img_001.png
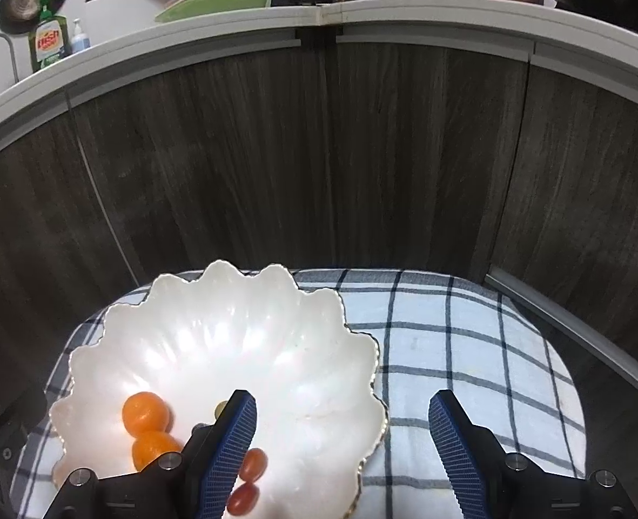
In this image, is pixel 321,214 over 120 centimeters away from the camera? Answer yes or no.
No.
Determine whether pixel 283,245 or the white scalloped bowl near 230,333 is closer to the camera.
The white scalloped bowl near 230,333.
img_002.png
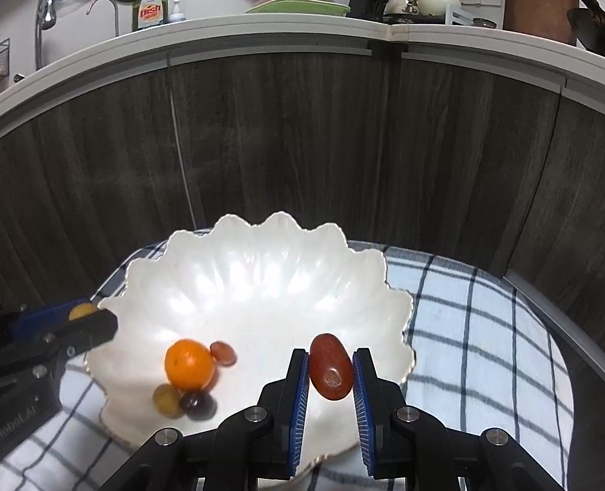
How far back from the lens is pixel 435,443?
5.8 centimeters.
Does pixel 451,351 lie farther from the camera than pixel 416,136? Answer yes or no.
No.
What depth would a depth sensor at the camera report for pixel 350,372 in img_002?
10.8 centimeters.
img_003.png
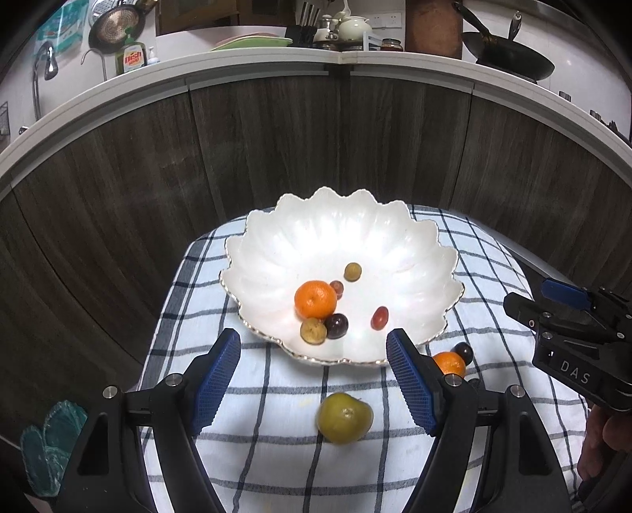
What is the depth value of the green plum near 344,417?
16.3 centimeters.
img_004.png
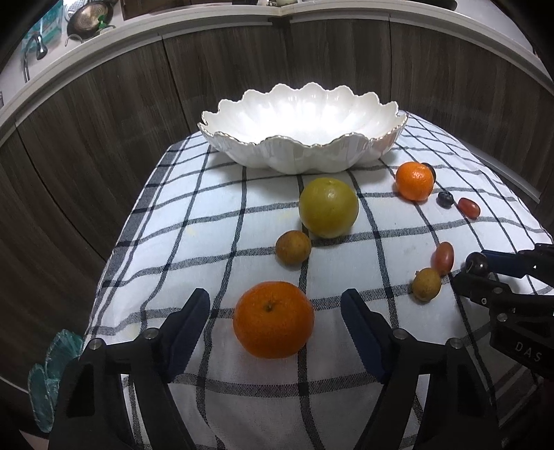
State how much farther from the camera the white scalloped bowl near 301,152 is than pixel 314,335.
5.1 centimeters.
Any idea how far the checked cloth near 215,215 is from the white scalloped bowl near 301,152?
10.4 centimeters.
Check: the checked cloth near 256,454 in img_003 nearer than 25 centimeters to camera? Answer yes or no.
Yes.
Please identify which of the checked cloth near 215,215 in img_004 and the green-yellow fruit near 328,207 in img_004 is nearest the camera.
The green-yellow fruit.
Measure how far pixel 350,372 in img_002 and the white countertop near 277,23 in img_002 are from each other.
52.9 centimeters.
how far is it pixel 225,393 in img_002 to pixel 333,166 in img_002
52.9 centimeters.
